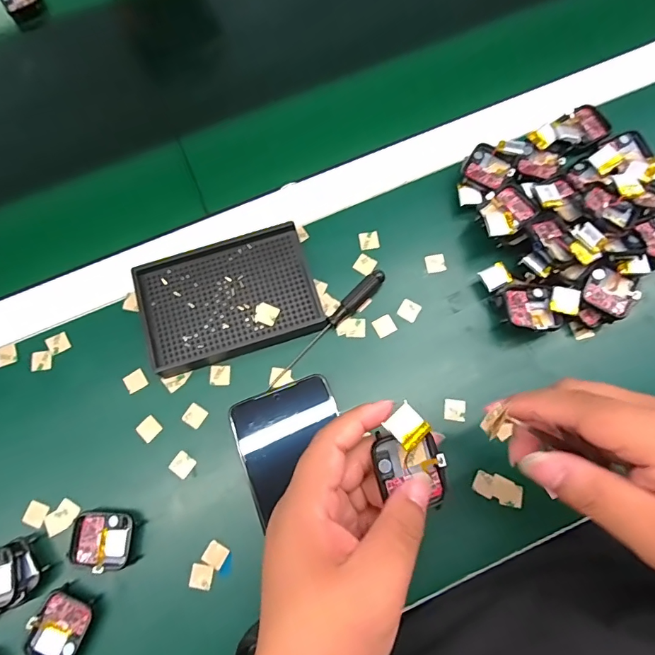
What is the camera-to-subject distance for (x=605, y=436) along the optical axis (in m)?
0.210

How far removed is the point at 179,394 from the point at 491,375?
9.68 inches

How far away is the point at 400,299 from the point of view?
0.359m

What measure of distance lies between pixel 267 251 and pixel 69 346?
0.592 ft

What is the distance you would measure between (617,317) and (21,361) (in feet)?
1.547

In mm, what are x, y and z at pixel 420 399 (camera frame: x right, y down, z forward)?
(73, 56, 341)

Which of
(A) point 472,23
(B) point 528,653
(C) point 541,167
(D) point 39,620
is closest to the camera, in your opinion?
(B) point 528,653

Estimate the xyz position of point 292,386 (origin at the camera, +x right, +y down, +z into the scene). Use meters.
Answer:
(-0.026, 0.044, 0.327)

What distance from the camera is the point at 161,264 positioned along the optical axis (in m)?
0.357

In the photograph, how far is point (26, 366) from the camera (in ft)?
1.167

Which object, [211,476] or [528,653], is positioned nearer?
[528,653]

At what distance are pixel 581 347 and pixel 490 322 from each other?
72mm

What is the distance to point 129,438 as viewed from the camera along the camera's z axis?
337 mm

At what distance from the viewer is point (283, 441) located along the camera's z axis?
31.8 cm

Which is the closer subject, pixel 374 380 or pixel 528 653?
pixel 528 653

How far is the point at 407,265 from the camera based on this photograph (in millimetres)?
367

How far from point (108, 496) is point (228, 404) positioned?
109 millimetres

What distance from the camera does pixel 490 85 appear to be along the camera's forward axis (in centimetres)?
160.4

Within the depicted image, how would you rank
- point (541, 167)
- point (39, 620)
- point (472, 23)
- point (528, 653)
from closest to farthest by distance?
1. point (528, 653)
2. point (39, 620)
3. point (541, 167)
4. point (472, 23)

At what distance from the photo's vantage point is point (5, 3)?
1.536ft

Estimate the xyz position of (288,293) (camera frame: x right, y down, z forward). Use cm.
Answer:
(-3.1, -2.7, 35.1)

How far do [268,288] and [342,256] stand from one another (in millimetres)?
70
